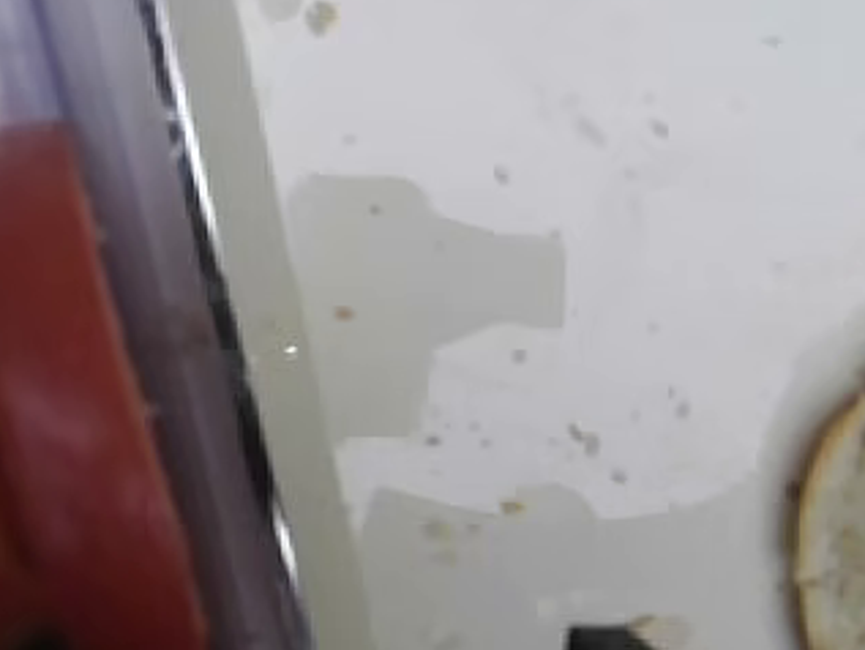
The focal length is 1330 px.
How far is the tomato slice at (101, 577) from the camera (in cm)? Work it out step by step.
Real size: about 1.2 cm
Endpoints: (46, 593), (188, 552)
Size in pixels = sqrt((188 - 46)^2 + (593 - 552)^2) = 148 px
Depth = focal length * real size / size in pixels = 1330 * 1.2 / 148 = 10.8 cm
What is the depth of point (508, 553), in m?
0.18
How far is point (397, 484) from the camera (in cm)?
17.4
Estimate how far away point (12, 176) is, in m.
0.12
